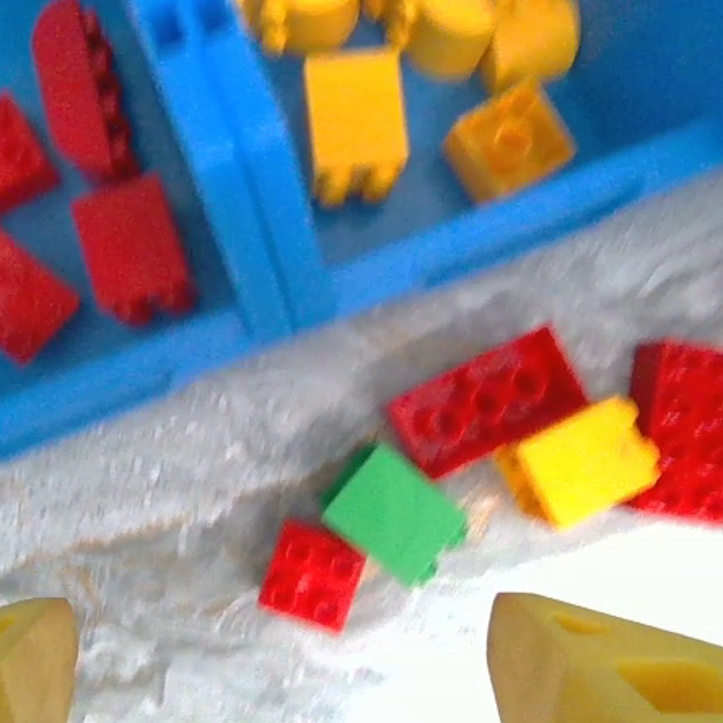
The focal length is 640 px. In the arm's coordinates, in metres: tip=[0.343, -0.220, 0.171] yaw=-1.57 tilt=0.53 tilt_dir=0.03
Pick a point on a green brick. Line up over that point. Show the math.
Green brick: pixel (389, 512)
Where the gripper would land: (286, 522)
Gap right in the image ≈ 0.035 m
Gap up in the image ≈ 0.005 m
Image right, in the arm's axes = (cos(yaw), sin(yaw)) = (cos(-1.57), sin(-1.57)) = (0.001, -1.000)
Image up, in the arm's axes = (-sin(yaw), cos(yaw)) = (1.000, 0.001)
Move = gap right × image right + gap up × image up = 0.035 × (0.001, -1.000) + 0.005 × (1.000, 0.001) = (0.005, -0.035) m
Goal = tip + move = (0.343, -0.220) + (0.005, -0.035) = (0.348, -0.255) m
Distance to move = √(0.005² + (-0.035)²) = 0.035 m
Lined up already (within 0.02 m)? 0.035 ≥ 0.02, so no
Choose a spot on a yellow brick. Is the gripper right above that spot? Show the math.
Yellow brick: pixel (510, 142)
Where the gripper would land: (286, 522)
Gap right in the image ≈ 0.080 m
Gap up in the image ≈ 0.134 m
Image right, in the arm's axes = (cos(yaw), sin(yaw)) = (cos(-1.57), sin(-1.57)) = (0.001, -1.000)
Image up, in the arm's axes = (-sin(yaw), cos(yaw)) = (1.000, 0.001)
Move = gap right × image right + gap up × image up = 0.080 × (0.001, -1.000) + 0.134 × (1.000, 0.001) = (0.134, -0.080) m
Goal = tip + move = (0.343, -0.220) + (0.134, -0.080) = (0.477, -0.300) m
Distance to move = √(0.134² + (-0.080)²) = 0.156 m
Lined up (within 0.02 m)? 0.156 ≥ 0.02, so no
